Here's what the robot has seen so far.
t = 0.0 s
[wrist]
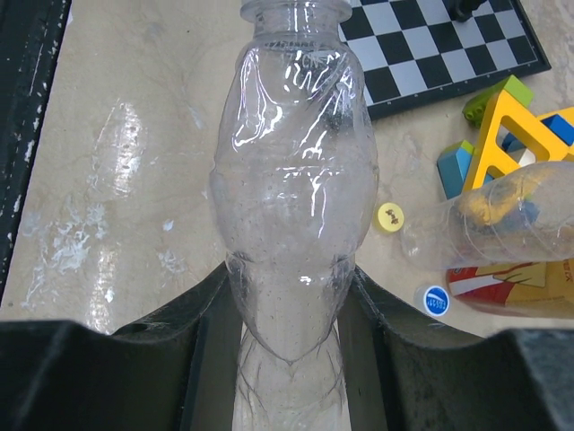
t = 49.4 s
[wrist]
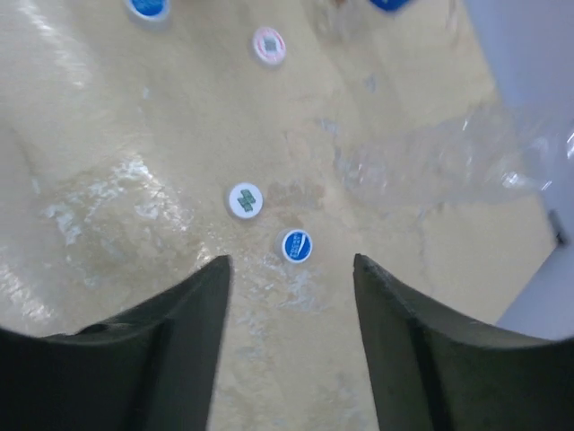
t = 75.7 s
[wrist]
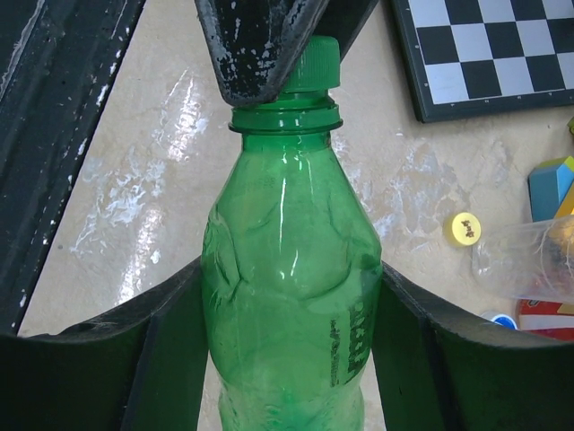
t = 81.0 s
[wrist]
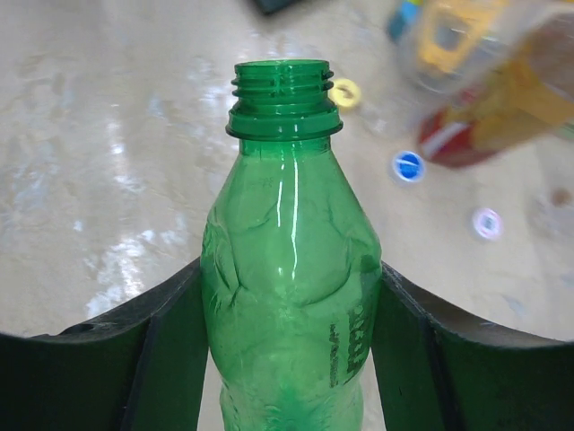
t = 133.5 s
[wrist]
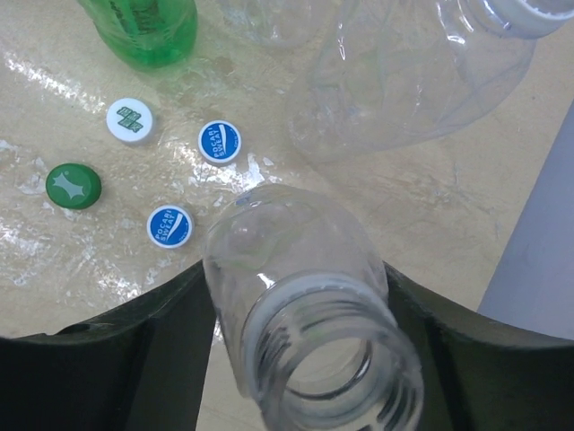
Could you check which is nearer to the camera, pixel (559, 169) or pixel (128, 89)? The nearer one is pixel (128, 89).
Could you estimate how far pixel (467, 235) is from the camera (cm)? 30.0 centimeters from the camera.
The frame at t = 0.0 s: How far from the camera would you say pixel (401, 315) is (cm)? Roughly 8.4 centimeters from the viewpoint.
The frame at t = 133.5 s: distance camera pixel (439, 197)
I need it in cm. 29.2 centimeters, roughly.
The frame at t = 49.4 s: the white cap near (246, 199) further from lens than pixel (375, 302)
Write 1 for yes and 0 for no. 1
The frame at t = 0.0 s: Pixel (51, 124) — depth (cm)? 28.5 centimeters from the camera.
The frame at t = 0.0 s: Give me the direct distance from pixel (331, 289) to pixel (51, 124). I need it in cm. Estimated: 29.9 centimeters.
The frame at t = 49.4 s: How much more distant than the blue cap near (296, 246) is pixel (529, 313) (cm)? 16.4 centimeters, approximately.
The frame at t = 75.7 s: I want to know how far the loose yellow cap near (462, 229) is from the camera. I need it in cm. 30.2 centimeters or so.
